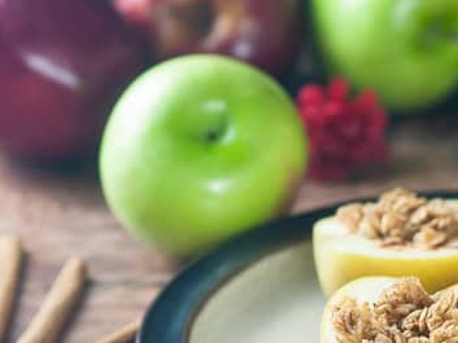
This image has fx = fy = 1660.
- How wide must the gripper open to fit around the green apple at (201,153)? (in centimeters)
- about 7.3 centimeters
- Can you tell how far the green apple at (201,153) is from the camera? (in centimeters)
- about 65.7 centimeters
